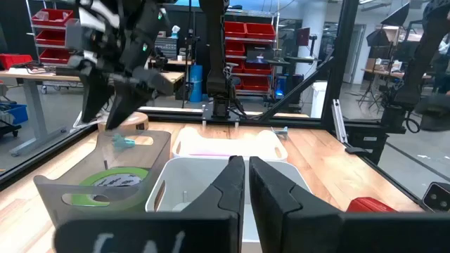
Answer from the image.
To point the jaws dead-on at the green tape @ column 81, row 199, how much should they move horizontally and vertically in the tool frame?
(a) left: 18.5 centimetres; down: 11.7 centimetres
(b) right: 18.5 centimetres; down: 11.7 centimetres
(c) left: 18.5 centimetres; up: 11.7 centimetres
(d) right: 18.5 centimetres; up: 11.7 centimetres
a
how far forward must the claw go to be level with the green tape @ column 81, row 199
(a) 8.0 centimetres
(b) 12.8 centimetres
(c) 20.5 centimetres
b
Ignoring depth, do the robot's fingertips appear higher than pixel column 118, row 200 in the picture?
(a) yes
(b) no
a
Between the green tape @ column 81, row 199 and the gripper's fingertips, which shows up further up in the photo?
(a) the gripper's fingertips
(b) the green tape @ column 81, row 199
a
